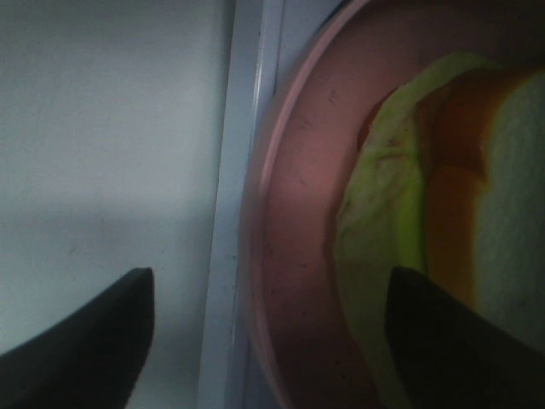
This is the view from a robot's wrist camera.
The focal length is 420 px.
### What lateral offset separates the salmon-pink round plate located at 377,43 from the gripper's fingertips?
right by 3.9 cm

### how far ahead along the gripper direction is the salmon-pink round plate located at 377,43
6.0 cm

